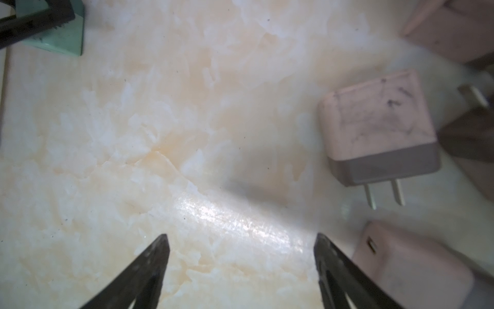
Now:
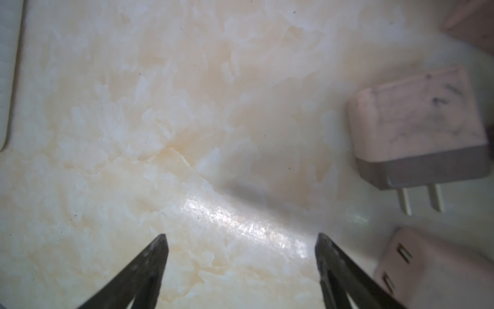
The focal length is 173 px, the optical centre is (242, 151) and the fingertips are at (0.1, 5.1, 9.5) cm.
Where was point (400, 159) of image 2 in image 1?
[360, 157]
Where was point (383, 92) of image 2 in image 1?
[344, 96]
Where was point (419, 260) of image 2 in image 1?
[383, 251]
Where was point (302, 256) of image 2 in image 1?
[283, 252]
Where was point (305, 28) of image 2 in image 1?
[278, 35]
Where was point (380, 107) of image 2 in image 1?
[342, 109]
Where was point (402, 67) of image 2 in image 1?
[368, 71]
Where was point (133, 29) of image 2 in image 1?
[117, 37]
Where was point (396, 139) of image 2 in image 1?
[356, 139]
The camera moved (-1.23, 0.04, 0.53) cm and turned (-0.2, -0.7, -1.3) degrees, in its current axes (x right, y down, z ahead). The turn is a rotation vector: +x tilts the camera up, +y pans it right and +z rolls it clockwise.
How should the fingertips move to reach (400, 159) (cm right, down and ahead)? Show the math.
Same point in image 1: (360, 157)
Lens distortion: small
Corrected for the turn = (360, 157) rotated by (0.2, 0.7, 1.3) degrees = (363, 159)
Disparity in x = 363 - 400 = -37 px
Pixels from centre = 363 - 242 = 121 px
Depth = (focal length * move right - pixels from centre * move ahead) / disparity = (173 * (-1.23) - 121 * 0.53) / (-37) = (-212.79 - 64.13) / (-37) = -276.92 / (-37) = 7.5 cm
Right of the camera = (x - centre x) * depth / focal length = (400 - 242) * 7.5 / 173 = 6.8 cm
Down from the camera = (y - centre y) * depth / focal length = (159 - 151) * 7.5 / 173 = 0.3 cm
From the fingertips = (right, down, depth) - fingertips = (6.8, 0.3, 7.5) - (0.1, 5.1, 9.5) = (6.7, -4.8, -2.0) cm
Between the fingers? no
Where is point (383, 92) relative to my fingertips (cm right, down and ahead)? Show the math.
Same point in image 1: (344, 96)
Lens distortion: small
Corrected for the turn = (344, 96) rotated by (0.2, 0.7, 1.3) degrees = (348, 97)
Disparity in x = 348 - 383 = -35 px
Pixels from centre = 348 - 242 = 106 px
Depth = (focal length * move right - pixels from centre * move ahead) / disparity = (173 * (-1.23) - 106 * 0.53) / (-35) = (-212.79 - 56.18) / (-35) = -268.97 / (-35) = 7.7 cm
Right of the camera ≈ 6.3 cm
Down from the camera ≈ -2.4 cm
From the fingertips = (right, down, depth) - fingertips = (6.3, -2.4, 7.7) - (0.1, 5.1, 9.5) = (6.2, -7.5, -1.8) cm
Between the fingers? no
